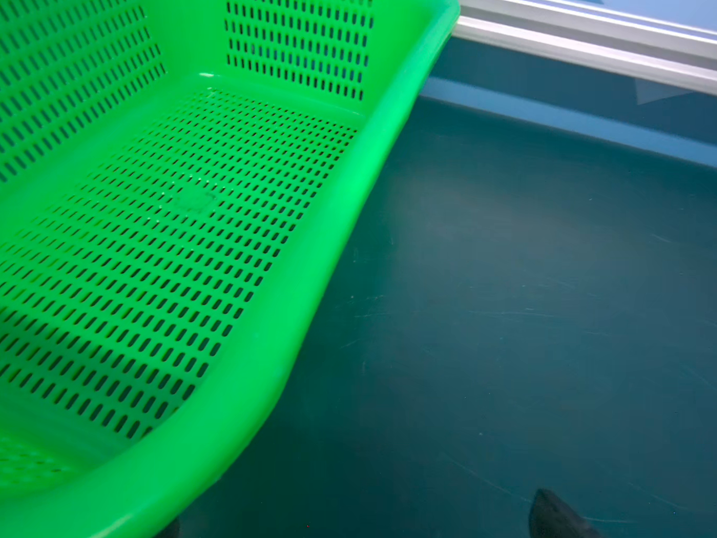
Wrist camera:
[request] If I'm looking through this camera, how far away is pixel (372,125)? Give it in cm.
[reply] 13.9 cm
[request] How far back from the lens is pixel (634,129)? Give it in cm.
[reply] 34.1 cm
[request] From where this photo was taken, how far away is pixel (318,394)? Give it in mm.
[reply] 173 mm
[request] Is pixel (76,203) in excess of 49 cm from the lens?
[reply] nope
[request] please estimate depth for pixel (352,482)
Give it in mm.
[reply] 150 mm
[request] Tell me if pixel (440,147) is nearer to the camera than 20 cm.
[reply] nope
